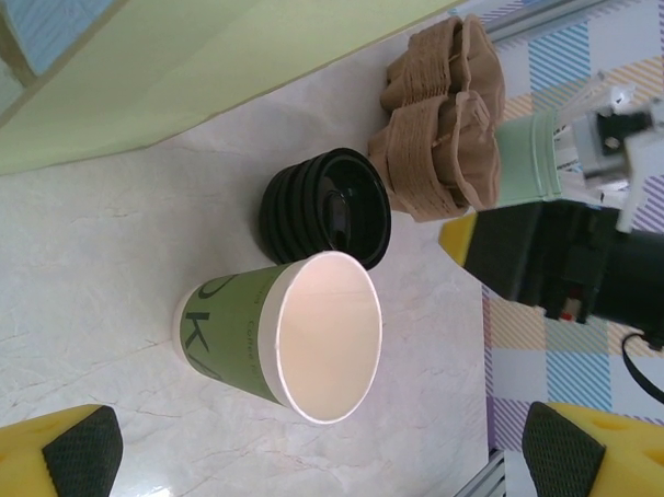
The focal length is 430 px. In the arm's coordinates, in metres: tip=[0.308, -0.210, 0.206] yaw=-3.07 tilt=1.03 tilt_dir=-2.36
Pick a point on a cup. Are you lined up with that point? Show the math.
Cup: at (288, 334)
Going straight down, the gripper lands at: (20, 371)
Error right in the picture ≈ 0.131 m
Error up in the picture ≈ 0.016 m
Picture right, in the arm's axes = (cos(yaw), sin(yaw)) = (cos(-3.07), sin(-3.07)) = (-0.997, -0.072)
Picture up, in the arm's axes = (-sin(yaw), cos(yaw)) = (0.072, -0.997)
Move = error right · picture right + error up · picture up = 0.131 · (-0.997, -0.072) + 0.016 · (0.072, -0.997) = (-0.129, -0.025) m
Goal = tip + move = (0.308, -0.210) + (-0.129, -0.025) = (0.179, -0.235) m
Distance to move = √((-0.129)² + (-0.025)²) = 0.131 m
Lined up (within 0.02 m)? 0.131 ≥ 0.02, so no
